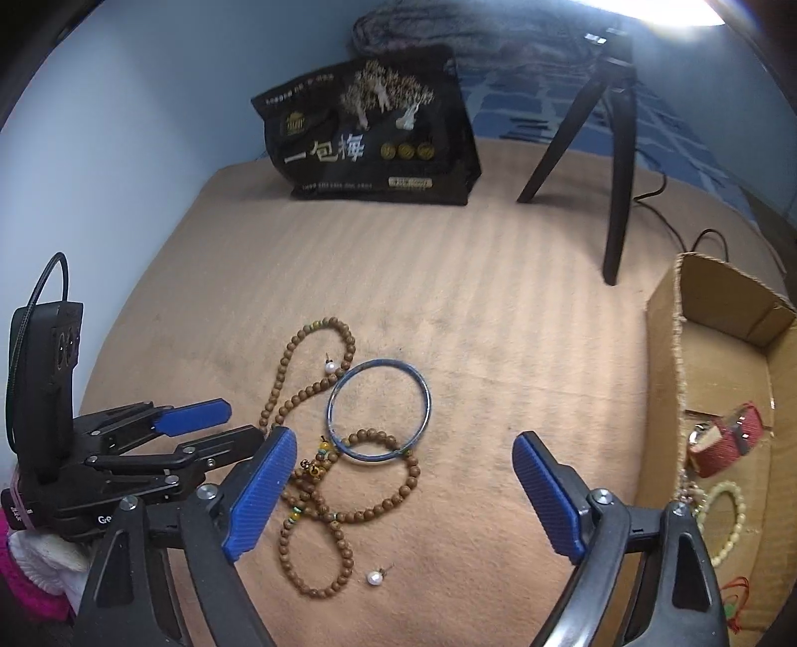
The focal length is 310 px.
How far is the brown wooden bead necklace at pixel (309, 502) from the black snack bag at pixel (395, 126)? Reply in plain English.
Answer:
The direct distance between the brown wooden bead necklace at pixel (309, 502) and the black snack bag at pixel (395, 126) works out to 31.9 centimeters.
